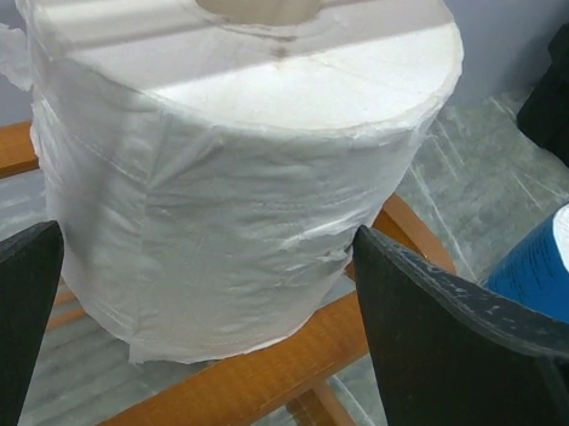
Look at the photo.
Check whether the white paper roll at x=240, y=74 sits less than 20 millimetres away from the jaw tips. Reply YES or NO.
NO.
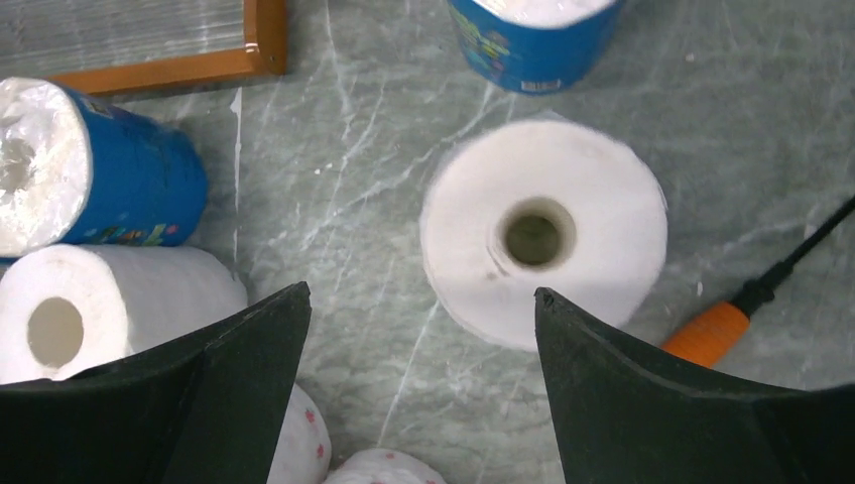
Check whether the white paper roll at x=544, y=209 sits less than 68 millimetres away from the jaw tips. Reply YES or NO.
NO.
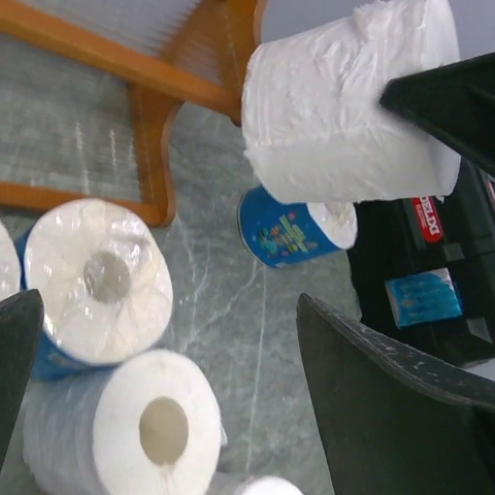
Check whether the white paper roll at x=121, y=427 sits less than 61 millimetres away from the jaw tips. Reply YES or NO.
NO.
